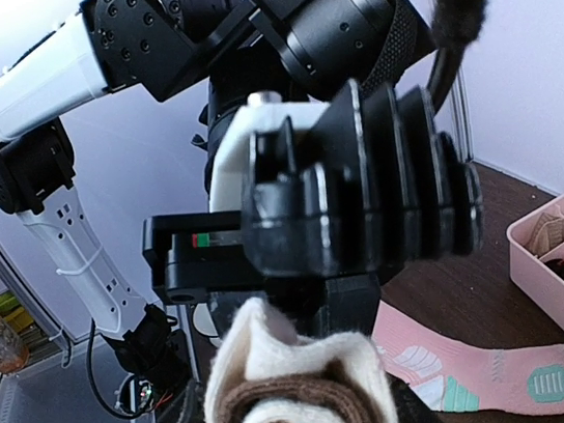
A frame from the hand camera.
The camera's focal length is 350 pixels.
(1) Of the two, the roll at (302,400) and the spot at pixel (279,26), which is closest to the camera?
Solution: the roll at (302,400)
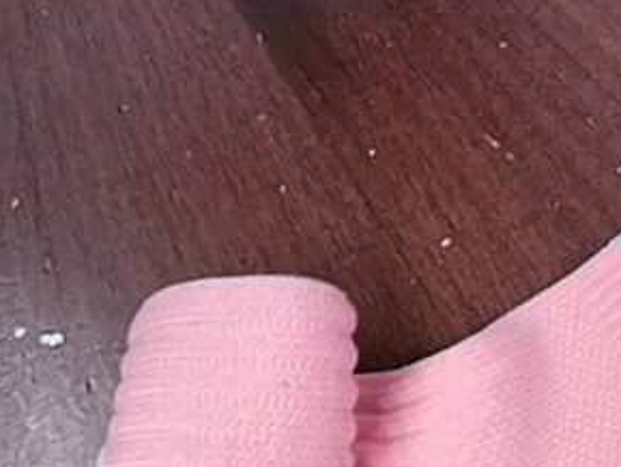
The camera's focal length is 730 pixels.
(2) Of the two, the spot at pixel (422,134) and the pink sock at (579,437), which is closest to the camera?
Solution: the pink sock at (579,437)
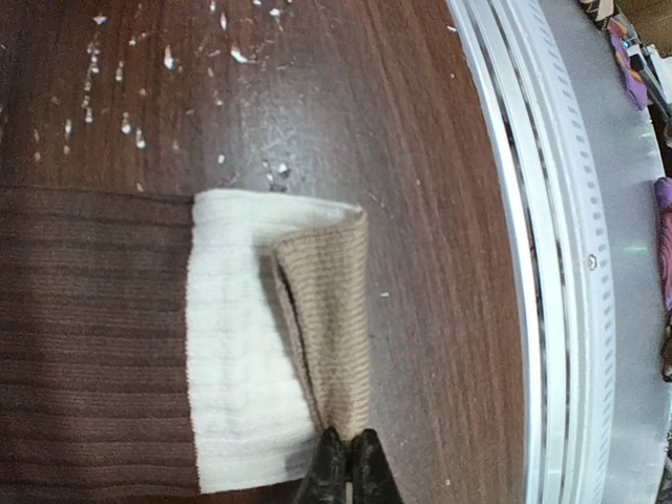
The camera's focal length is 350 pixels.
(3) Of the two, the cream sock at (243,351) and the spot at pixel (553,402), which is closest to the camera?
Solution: the cream sock at (243,351)
